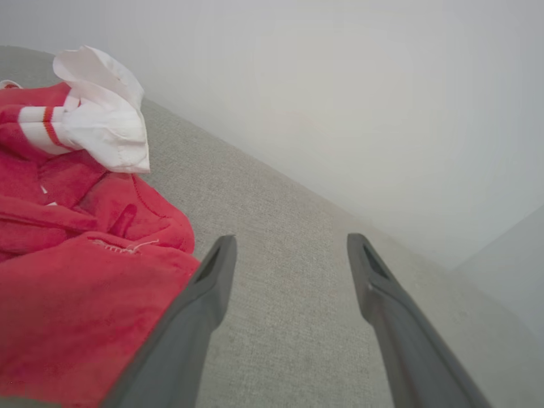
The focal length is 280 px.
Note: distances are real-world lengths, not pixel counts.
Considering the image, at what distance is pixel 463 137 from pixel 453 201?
15.7 centimetres

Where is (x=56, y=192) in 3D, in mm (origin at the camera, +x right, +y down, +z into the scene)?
(-138, -7, 188)

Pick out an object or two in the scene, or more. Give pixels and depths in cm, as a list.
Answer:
- garment [20,255]: 13.9 cm

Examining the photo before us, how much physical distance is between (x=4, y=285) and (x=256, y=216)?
0.704 feet

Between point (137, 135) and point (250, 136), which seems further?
point (250, 136)

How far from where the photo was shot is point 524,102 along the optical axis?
47.4cm

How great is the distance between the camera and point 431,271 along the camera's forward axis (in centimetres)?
42.3

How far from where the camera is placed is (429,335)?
61mm

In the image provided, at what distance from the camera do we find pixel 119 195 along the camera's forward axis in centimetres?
21.6

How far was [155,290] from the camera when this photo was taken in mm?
178

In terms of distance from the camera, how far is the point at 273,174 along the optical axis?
0.410 m

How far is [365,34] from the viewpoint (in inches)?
17.15

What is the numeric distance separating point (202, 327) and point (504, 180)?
2.398 feet

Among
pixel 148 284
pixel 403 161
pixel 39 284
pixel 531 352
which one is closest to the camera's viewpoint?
pixel 39 284

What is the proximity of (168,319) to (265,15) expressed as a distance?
1.615 feet

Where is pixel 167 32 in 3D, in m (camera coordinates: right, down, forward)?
(-0.174, -0.287, 0.465)

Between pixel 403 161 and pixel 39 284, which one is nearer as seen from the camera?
pixel 39 284

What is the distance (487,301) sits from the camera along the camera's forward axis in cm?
44.6
